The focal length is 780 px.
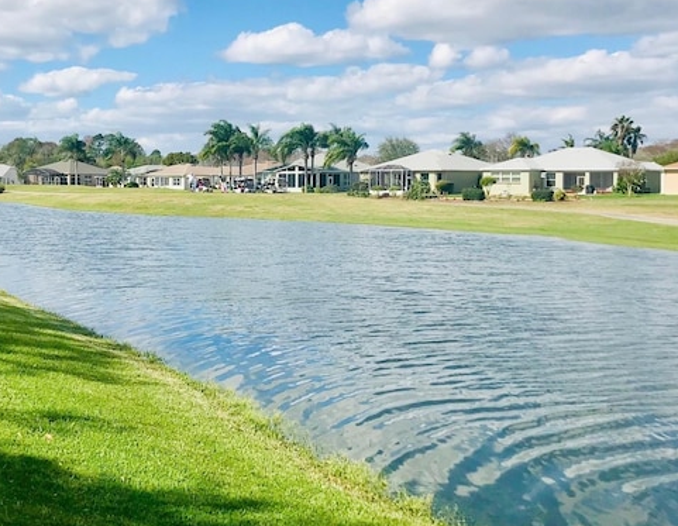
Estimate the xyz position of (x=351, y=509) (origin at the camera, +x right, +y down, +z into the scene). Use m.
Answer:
(0.12, 2.35, 7.57)

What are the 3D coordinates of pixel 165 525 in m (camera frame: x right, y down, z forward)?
(-1.37, 2.07, 6.33)

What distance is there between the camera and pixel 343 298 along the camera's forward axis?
74.7 ft

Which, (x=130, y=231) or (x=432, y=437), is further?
(x=130, y=231)

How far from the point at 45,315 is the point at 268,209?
53370 mm

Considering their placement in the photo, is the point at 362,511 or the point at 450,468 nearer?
the point at 362,511

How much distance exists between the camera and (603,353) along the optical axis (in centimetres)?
1579

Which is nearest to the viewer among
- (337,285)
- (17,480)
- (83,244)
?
(17,480)

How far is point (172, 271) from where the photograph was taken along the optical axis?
2844 centimetres

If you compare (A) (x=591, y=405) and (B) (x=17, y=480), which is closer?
(B) (x=17, y=480)

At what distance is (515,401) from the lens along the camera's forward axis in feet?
40.5

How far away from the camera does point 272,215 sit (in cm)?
6710

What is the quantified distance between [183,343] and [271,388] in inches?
157

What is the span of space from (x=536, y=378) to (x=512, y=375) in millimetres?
432

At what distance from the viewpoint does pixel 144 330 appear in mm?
17576

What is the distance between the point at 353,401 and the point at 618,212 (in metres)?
54.2

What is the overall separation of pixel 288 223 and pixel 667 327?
43.1m

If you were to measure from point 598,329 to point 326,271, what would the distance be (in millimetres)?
12817

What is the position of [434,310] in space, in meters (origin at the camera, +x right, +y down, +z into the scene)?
(2.54, 1.27, 20.74)

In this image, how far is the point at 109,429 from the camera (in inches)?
342

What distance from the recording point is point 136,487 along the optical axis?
7.02m

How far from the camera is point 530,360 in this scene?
15.1 meters

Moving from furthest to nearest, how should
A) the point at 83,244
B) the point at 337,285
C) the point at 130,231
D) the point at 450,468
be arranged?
the point at 130,231 > the point at 83,244 > the point at 337,285 > the point at 450,468
